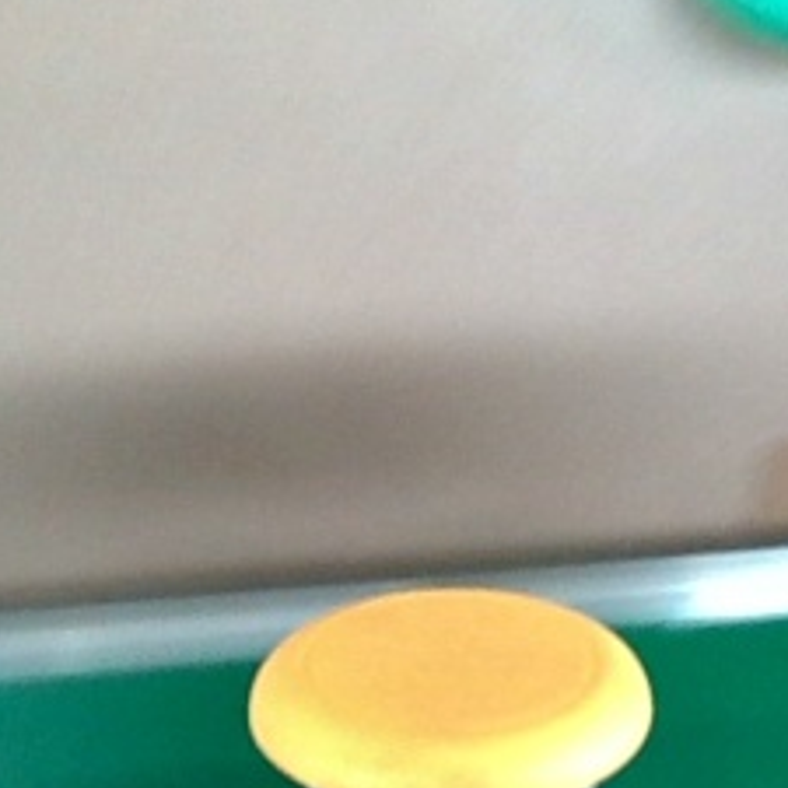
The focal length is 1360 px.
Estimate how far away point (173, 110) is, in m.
0.263
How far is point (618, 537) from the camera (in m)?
0.285
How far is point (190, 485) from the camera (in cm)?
28.0
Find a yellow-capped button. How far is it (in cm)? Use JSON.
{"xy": [446, 716], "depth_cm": 13.5}
